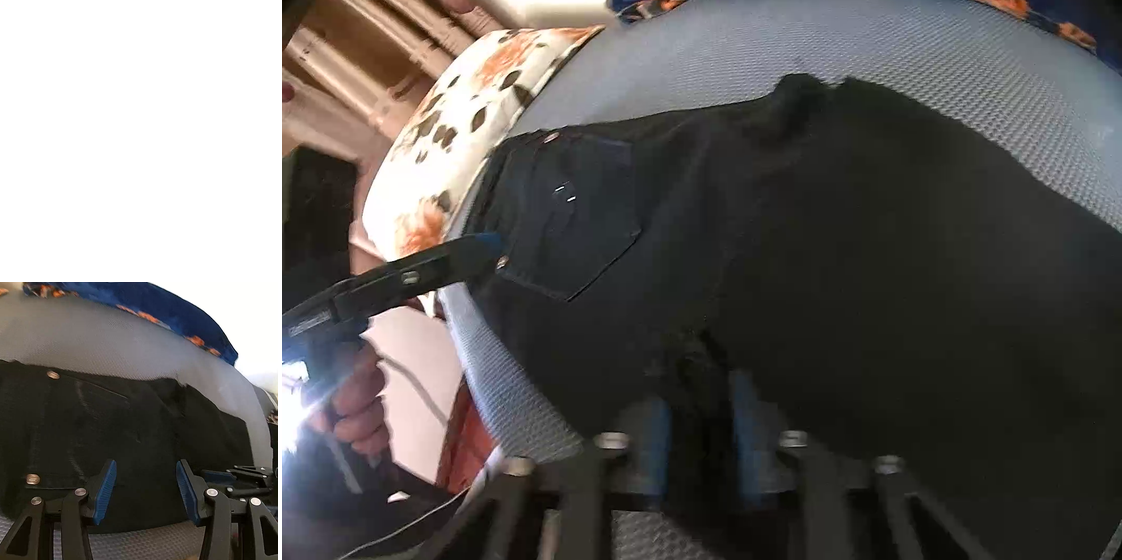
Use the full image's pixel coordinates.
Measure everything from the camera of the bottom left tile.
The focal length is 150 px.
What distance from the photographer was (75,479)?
13.5 centimetres

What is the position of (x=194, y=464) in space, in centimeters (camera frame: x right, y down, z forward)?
(8.4, 6.6, 22.0)

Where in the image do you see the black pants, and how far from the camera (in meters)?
(104, 433), 0.170 meters

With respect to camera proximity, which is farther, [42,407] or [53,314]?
[53,314]

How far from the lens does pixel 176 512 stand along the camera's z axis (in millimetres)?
177

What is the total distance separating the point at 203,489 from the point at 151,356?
11.44 inches

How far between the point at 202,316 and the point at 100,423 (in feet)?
1.615

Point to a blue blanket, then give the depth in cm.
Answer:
(160, 308), 36.7 cm

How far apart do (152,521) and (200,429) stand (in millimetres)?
173

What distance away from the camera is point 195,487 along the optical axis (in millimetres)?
79

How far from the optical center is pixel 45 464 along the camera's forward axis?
126 mm

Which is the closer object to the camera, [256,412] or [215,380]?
[215,380]

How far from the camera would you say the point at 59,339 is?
0.221 meters

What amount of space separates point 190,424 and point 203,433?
1.28 inches

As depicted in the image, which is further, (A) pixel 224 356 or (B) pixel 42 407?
(A) pixel 224 356

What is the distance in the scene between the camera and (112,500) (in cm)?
14.9

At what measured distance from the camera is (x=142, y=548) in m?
0.137

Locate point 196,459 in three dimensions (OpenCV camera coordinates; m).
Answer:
(0.089, 0.061, 0.225)

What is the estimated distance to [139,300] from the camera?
1.127 ft
